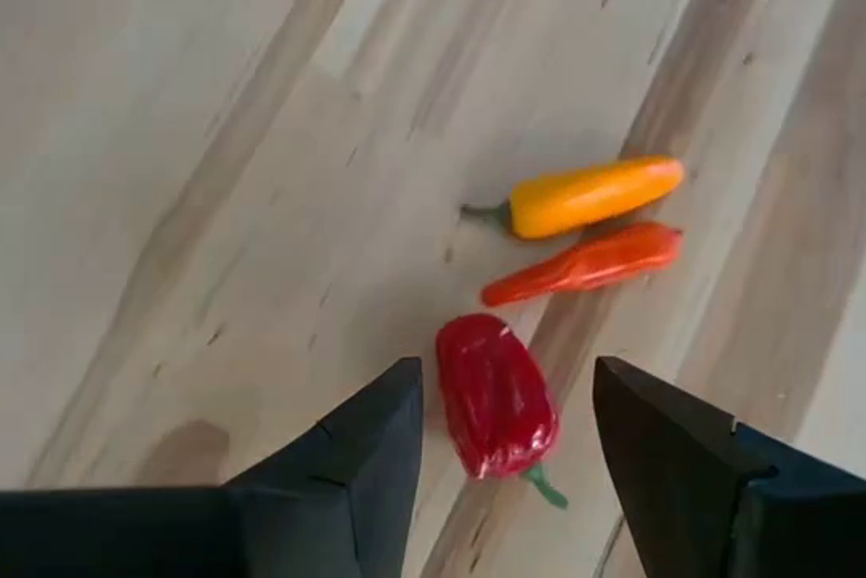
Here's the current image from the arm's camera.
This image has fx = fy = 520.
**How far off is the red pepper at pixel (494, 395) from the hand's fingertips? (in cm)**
1.7

